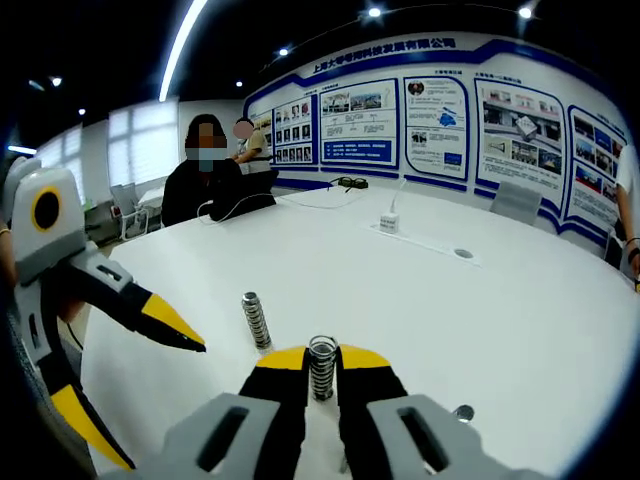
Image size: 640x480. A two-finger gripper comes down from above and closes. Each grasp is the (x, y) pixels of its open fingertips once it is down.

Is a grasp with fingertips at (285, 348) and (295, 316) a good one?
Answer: No

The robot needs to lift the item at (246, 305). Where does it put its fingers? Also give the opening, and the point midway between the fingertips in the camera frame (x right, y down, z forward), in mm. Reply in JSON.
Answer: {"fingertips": [[251, 339], [263, 310]], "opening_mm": 37, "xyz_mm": [-57, 66, 168]}

